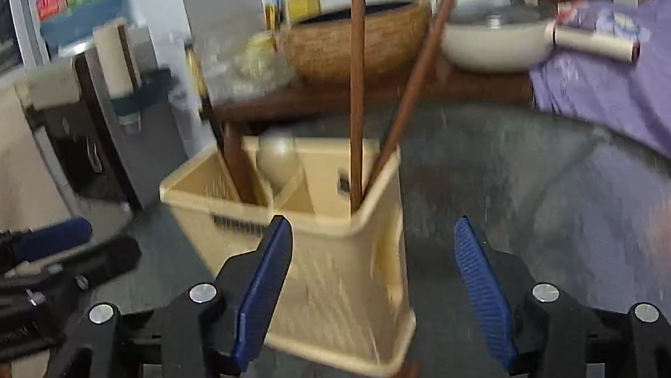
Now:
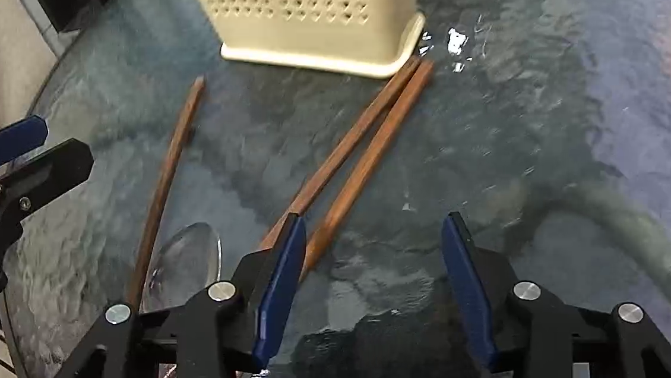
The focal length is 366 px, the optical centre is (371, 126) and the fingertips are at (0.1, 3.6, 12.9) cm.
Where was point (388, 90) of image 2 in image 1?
out of view
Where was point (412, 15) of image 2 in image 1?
[405, 317]
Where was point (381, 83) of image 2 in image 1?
out of view
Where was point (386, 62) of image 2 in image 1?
[383, 363]
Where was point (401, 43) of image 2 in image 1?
[396, 349]
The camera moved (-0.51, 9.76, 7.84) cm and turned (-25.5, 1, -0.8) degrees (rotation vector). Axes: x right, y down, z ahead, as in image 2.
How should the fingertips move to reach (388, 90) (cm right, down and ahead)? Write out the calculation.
Same point in image 1: out of view, so can't triangulate
Depth by eye ≈ 19.0 cm
Right of the camera = (x - centre x) * depth / focal length = (388 - 371) * 19.0 / 366 = 0.9 cm
Down from the camera = (y - centre y) * depth / focal length = (90 - 126) * 19.0 / 366 = -1.9 cm
Offset = (right, down, depth) - fingertips = (0.9, -1.9, 19.0) - (0.1, 3.6, 12.9) = (0.8, -5.5, 6.1) cm
Between the fingers? no
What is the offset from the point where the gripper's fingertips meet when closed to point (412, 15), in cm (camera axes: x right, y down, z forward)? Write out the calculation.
Same point in image 1: (405, 317)
Lens distortion: too large to triangulate
Depth by eye ≈ 21.3 cm
Right of the camera ≈ 2.5 cm
Down from the camera ≈ -6.7 cm
Offset = (right, down, depth) - fingertips = (2.5, -6.7, 21.3) - (0.1, 3.6, 12.9) = (2.4, -10.3, 8.4) cm
Between the fingers? no
